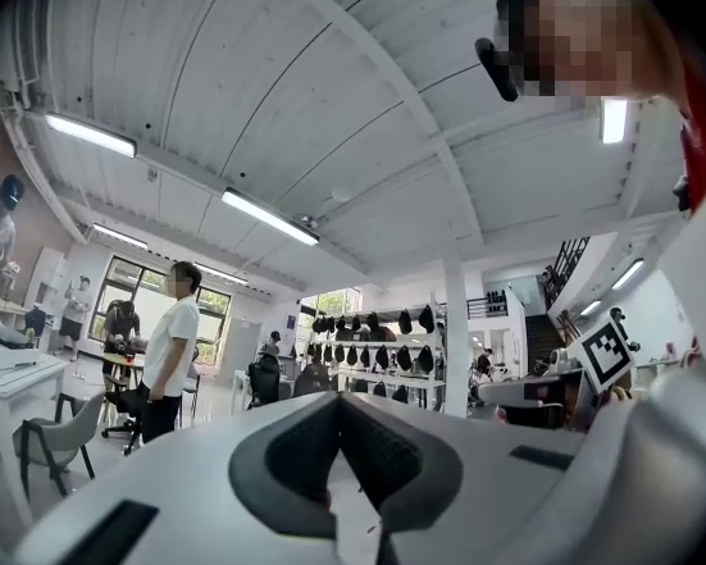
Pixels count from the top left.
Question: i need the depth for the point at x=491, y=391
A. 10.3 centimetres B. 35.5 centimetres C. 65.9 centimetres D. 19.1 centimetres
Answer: D.

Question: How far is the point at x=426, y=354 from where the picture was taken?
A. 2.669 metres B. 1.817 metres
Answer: B.

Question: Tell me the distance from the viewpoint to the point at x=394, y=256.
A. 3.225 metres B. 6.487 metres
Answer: A.

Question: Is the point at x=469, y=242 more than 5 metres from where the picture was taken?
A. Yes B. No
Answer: B.

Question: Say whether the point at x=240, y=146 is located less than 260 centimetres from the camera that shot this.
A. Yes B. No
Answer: A.

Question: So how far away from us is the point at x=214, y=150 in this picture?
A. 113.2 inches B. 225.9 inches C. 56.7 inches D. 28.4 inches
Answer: C.

